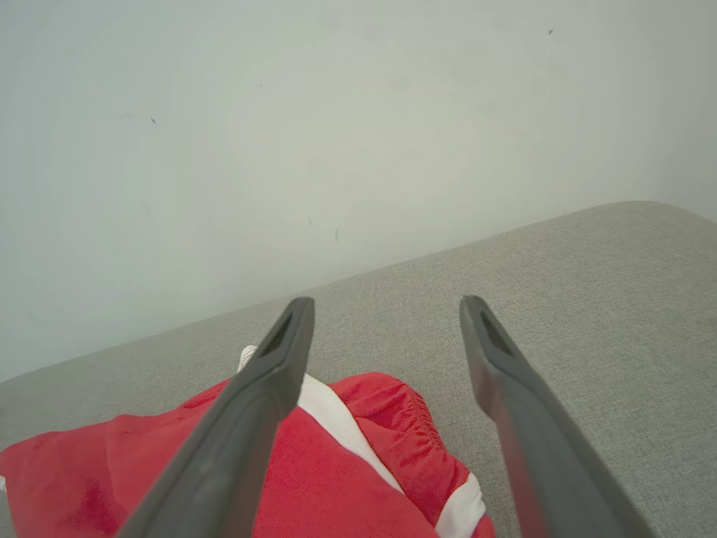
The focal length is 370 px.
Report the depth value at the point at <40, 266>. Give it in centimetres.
Approximately 64.5 centimetres.
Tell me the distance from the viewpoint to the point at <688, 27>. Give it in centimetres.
Approximately 45.4 centimetres.
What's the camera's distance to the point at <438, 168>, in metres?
Approximately 0.558 metres.
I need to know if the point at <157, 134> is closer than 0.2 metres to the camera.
No.
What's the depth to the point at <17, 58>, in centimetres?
Approximately 49.3 centimetres.
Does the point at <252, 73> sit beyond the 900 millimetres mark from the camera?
No.
